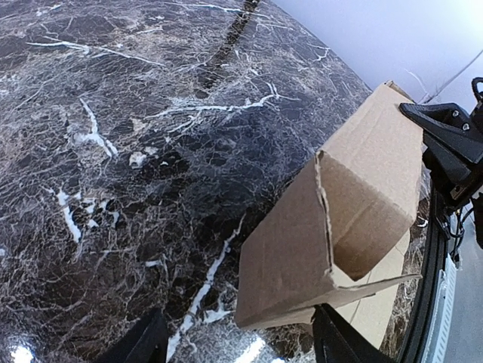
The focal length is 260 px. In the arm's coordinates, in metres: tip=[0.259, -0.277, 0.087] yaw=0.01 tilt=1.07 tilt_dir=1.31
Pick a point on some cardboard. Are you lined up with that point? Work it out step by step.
Cardboard: at (348, 207)
Spot straight below the gripper: (187, 325)
Gap right in the image ≈ 0.031 m
Gap up in the image ≈ 0.040 m
Image right, in the arm's axes = (cos(yaw), sin(yaw)) = (cos(0.01), sin(0.01)) = (1.000, 0.010)
Image up, in the arm's axes = (-sin(yaw), cos(yaw)) = (-0.010, 1.000)
Move = gap right * image right + gap up * image up = 0.031 * (1.000, 0.010) + 0.040 * (-0.010, 1.000) = (0.031, 0.040) m
Target = tip + move = (0.259, -0.277) + (0.031, 0.040) = (0.290, -0.237) m
Length of the move = sqrt(0.031^2 + 0.040^2) = 0.051 m
Lined up (within 0.02 m)? 0.051 >= 0.02, so no
